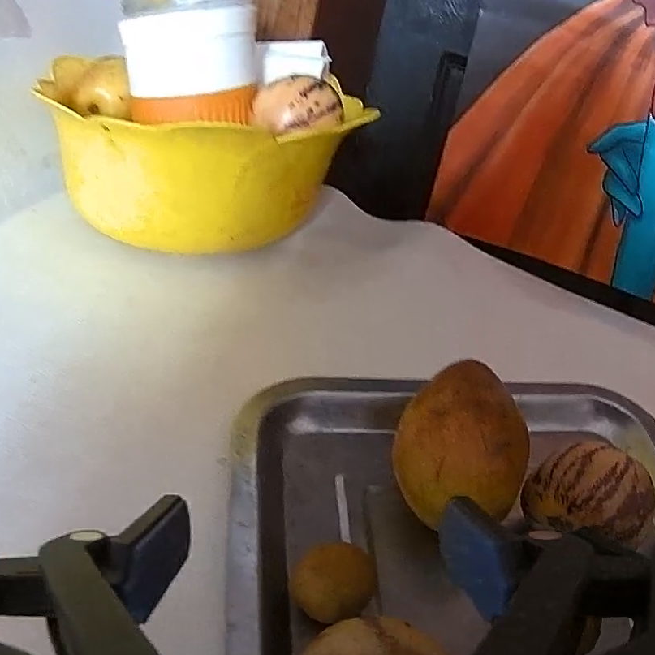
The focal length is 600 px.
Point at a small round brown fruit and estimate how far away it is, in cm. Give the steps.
Position in the image: (333, 580)
Endpoints: (290, 583), (376, 583)
Apparent size = 376 - 290 = 86 px
Real size ≈ 2.8 cm
Depth = focal length × real size / apparent size = 600 × 2.8 / 86 = 19.5 cm
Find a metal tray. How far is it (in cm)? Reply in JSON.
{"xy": [311, 441], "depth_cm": 25.4}
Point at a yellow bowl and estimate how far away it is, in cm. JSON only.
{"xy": [198, 185], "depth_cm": 30.3}
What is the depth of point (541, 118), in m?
0.587
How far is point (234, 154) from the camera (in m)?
0.290
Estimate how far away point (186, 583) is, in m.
0.191
